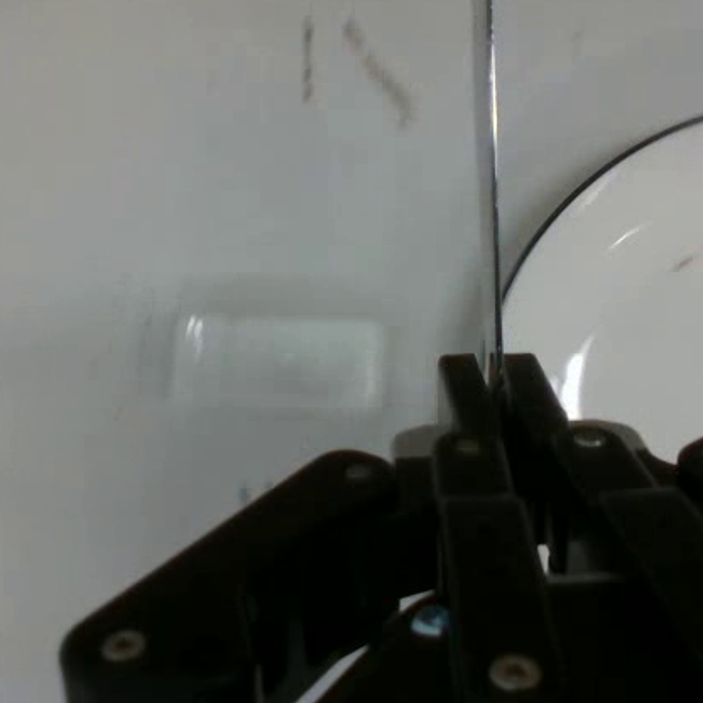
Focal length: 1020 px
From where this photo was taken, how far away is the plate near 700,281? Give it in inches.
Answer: I'd estimate 13.0 inches.
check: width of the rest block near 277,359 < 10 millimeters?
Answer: no
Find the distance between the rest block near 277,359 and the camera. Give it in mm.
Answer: The rest block near 277,359 sits about 364 millimeters away.
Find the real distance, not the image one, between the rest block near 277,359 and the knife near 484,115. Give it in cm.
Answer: It comes to 11.2 centimeters.
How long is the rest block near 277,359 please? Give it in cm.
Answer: 7.8 centimeters.
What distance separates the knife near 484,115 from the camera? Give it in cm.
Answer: It's roughly 35.8 centimeters from the lens.
